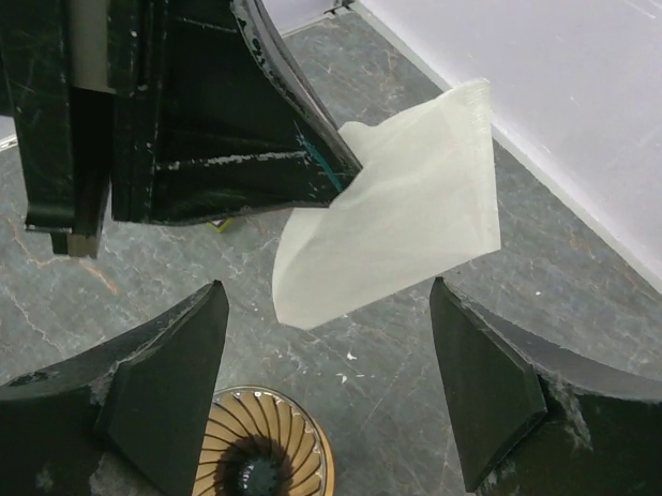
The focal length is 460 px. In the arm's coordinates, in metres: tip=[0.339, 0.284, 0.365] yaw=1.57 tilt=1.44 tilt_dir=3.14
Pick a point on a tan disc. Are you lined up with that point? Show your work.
Tan disc: at (267, 452)
Spot straight below the gripper: (320, 427)
Offset right in the image ≈ -0.041 m
Offset up in the image ≈ -0.018 m
Image right, in the arm's axes = (cos(yaw), sin(yaw)) = (cos(1.57), sin(1.57)) = (0.001, 1.000)
Image up, in the arm's axes = (-sin(yaw), cos(yaw)) = (-1.000, 0.001)
Move = offset right × image right + offset up × image up = -0.041 × (0.001, 1.000) + (-0.018) × (-1.000, 0.001) = (0.018, -0.041) m
Target = tip + move = (0.339, 0.284) + (0.018, -0.041) = (0.357, 0.243) m
Length of the move = √(0.018² + (-0.041)²) = 0.045 m
Lined up (within 0.02 m)? 0.045 ≥ 0.02, so no
